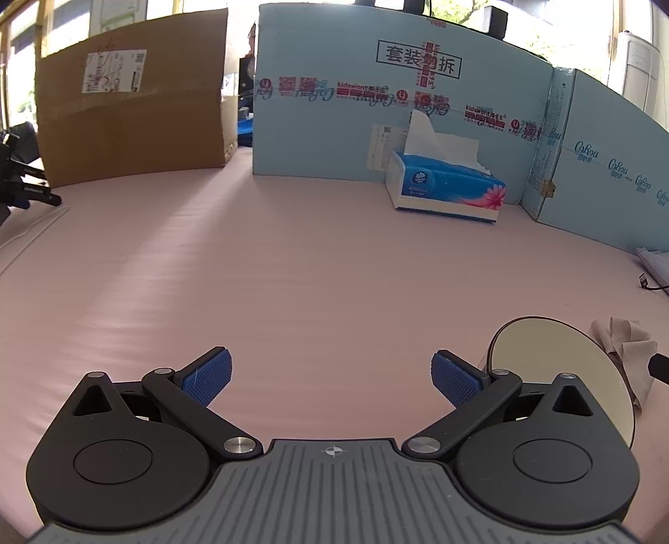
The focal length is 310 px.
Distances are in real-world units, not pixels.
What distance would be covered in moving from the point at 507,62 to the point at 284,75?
347 mm

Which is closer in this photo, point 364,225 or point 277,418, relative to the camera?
point 277,418

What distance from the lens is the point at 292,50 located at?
34.8 cm

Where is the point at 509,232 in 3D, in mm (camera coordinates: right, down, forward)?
(253, -71, 395)

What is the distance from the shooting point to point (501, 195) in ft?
1.228

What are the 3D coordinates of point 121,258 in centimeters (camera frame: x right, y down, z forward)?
(-21.4, -2.3, 26.3)

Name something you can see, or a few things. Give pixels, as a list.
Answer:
- wad (627, 347)

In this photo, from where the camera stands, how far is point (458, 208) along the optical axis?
0.388 m

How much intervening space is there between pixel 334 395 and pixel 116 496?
0.483 ft

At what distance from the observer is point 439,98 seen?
392mm

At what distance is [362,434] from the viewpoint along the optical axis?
15.8 cm

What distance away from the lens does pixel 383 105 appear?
403 mm

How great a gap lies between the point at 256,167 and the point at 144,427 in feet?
1.487

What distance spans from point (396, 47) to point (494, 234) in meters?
0.299

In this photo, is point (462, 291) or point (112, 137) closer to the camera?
point (462, 291)

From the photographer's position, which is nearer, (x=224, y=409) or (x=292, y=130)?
(x=224, y=409)

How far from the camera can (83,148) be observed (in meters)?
0.399

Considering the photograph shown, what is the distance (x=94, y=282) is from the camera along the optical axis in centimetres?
23.0
